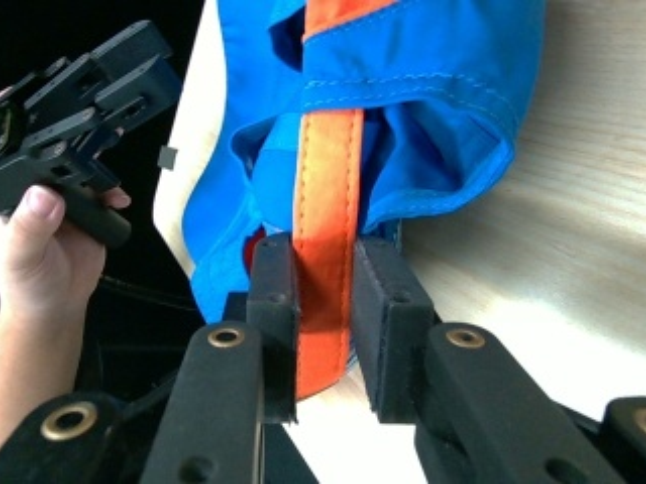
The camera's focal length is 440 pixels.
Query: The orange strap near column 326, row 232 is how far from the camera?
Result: That's 11.1 cm.
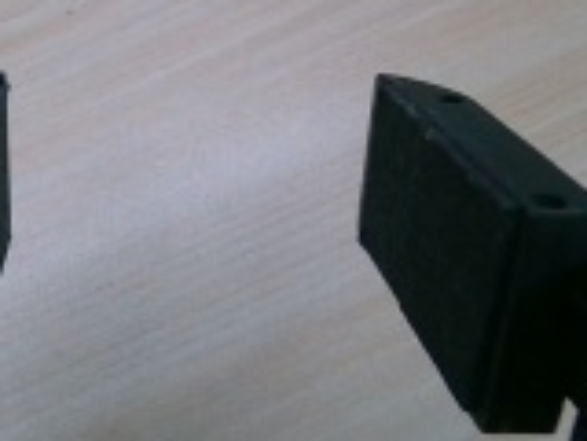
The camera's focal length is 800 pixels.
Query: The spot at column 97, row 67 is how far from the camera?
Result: That's 17.5 cm.
